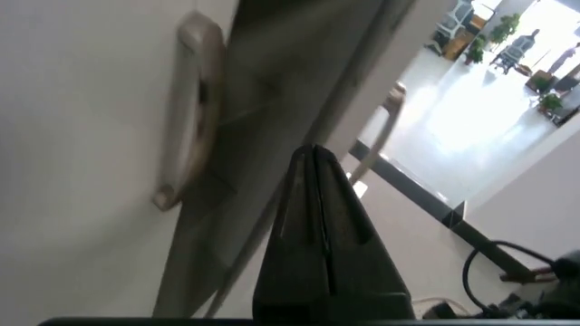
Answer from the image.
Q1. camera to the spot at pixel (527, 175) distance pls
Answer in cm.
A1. ~109.5cm

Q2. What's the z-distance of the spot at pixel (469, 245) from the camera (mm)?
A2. ~1293mm

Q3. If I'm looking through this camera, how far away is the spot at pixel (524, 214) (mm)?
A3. ~1110mm

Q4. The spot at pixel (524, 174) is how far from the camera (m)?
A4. ~1.101m

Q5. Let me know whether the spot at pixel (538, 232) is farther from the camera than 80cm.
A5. Yes

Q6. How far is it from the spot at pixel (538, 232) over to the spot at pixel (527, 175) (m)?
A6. ~0.215m

